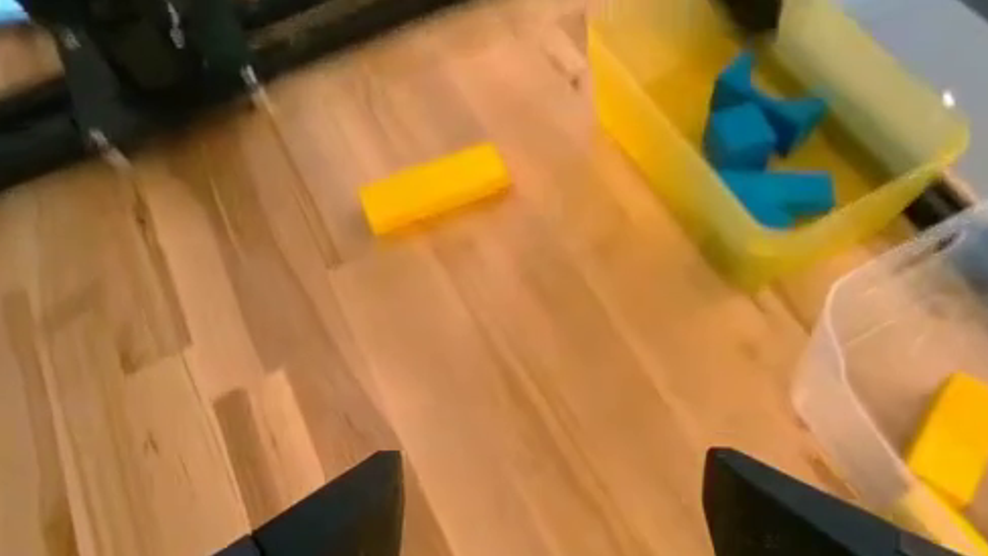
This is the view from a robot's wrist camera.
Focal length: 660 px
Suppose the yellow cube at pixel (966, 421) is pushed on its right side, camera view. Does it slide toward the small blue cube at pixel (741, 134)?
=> yes
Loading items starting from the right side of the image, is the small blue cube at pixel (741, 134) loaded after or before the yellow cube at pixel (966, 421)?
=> after
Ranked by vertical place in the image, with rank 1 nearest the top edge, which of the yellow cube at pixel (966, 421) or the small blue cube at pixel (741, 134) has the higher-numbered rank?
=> the yellow cube
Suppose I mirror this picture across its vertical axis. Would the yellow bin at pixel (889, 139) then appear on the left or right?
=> left
